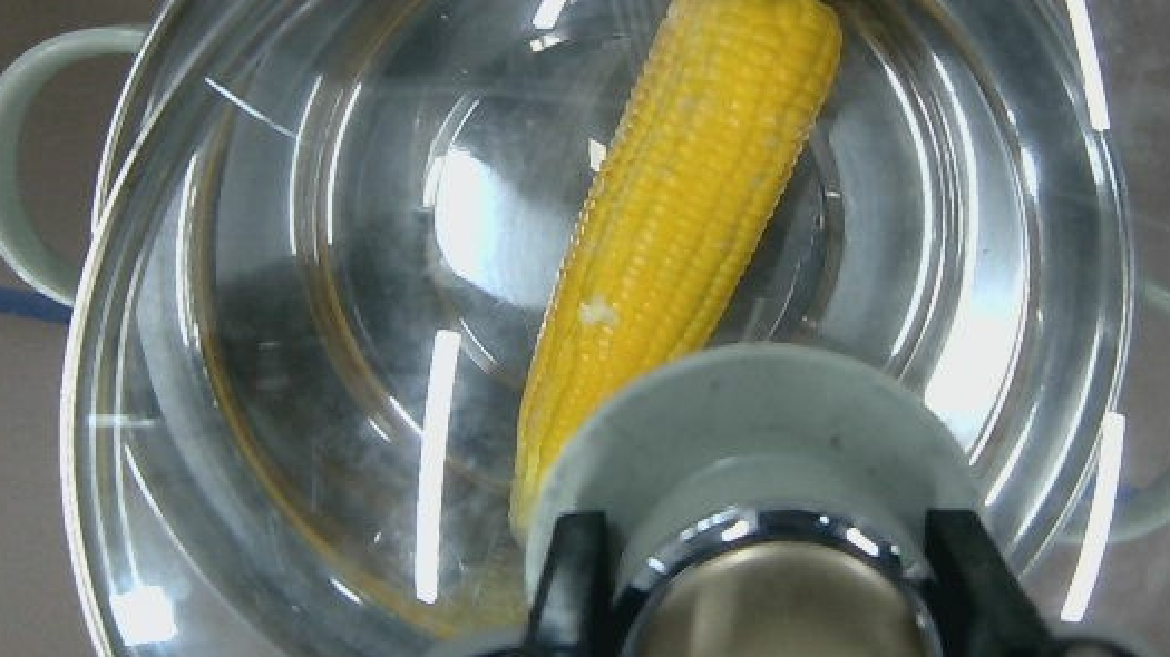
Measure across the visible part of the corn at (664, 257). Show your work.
Physical span ≈ 4.7 cm
Edges: (581, 221), (733, 288)
Apparent span = √((733 − 581)² + (288 − 221)²) = 166 px
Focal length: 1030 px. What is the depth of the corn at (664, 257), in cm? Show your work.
Depth = focal length × physical span ÷ apparent span = 1030 × 4.7 ÷ 166 = 29.2 cm
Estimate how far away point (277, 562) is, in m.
0.256
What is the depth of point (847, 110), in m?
0.318
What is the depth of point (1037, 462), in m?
0.269
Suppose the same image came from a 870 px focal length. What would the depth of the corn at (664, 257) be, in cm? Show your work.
Depth = focal length × physical span ÷ apparent span = 870 × 4.7 ÷ 166 = 24.6 cm
